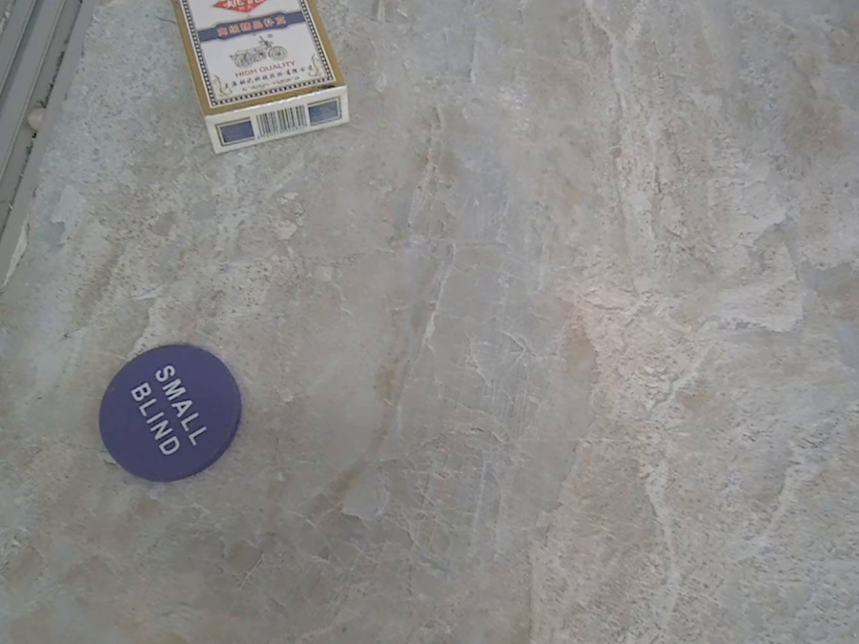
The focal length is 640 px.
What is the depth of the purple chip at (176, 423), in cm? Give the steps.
Actual span ≈ 4.7 cm
Edge pixels: (135, 357), (205, 468)
Span in the image = sqrt((205 - 135)^2 + (468 - 357)^2) = 131 px
Distance = focal length * actual span / span in the image = 640 * 4.7 / 131 = 23.0 cm
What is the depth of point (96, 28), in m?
0.29
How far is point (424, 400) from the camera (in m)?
0.23
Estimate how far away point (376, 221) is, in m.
0.26
